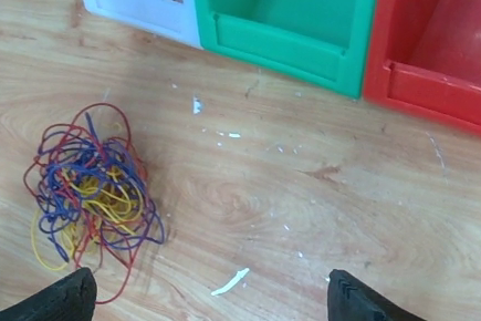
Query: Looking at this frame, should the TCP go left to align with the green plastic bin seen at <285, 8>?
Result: no
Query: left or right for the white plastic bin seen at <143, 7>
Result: left
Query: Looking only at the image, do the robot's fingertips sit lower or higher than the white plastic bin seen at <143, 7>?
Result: lower
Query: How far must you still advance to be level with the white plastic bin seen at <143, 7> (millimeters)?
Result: 262 mm
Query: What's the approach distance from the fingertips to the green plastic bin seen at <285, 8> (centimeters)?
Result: 25.4 cm
